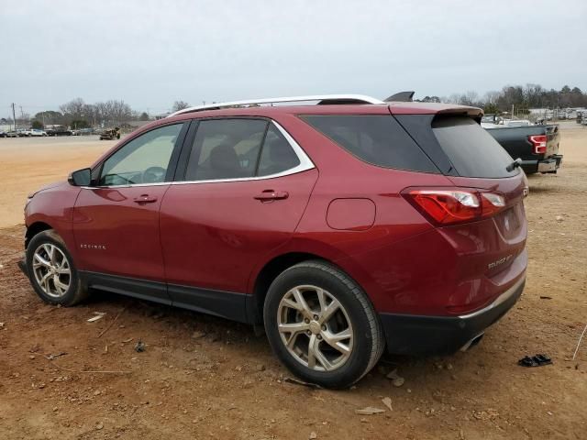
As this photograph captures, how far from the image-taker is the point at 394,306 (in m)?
3.00

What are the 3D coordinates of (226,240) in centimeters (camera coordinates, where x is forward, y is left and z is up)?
(357, 44, -14)

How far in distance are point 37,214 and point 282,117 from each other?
8.97 feet

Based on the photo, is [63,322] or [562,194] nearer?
[63,322]

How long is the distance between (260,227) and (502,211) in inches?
56.3

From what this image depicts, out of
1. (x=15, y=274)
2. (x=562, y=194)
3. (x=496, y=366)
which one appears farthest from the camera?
(x=562, y=194)

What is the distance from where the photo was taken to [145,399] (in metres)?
3.31

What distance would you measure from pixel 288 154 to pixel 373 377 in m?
1.54

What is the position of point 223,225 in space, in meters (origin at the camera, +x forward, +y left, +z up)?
(3.57, 0.46, -0.04)

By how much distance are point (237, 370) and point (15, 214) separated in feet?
26.6

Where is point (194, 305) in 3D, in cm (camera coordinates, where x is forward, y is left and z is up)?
(390, 71, -62)

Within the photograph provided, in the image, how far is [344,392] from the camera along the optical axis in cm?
331

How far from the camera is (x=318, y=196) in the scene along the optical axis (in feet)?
10.5

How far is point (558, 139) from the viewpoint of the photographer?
486 inches

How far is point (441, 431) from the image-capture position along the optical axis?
115 inches

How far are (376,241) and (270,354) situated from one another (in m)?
1.40

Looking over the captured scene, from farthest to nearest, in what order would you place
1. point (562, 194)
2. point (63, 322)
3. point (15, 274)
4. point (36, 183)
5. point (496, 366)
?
point (36, 183) > point (562, 194) > point (15, 274) > point (63, 322) > point (496, 366)

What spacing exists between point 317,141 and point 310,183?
0.29 m

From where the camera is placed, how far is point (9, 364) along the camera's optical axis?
12.5 ft

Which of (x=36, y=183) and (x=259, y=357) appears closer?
(x=259, y=357)

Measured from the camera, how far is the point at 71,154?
113 feet

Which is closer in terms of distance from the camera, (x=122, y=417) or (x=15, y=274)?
(x=122, y=417)

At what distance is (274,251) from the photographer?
3350 millimetres
